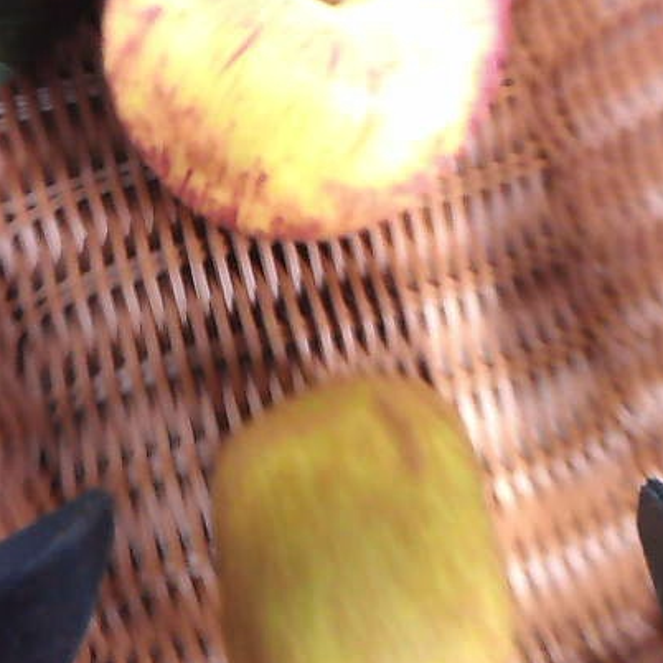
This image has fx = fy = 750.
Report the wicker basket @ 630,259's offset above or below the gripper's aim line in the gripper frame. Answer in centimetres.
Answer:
2.5 up
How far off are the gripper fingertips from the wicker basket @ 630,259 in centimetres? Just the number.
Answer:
8.7
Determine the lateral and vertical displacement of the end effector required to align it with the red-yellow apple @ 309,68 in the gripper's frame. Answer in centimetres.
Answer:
1.1 left; 6.8 up
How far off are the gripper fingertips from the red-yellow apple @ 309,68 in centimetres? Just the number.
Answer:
7.0
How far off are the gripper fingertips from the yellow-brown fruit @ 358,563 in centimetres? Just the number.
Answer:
1.0
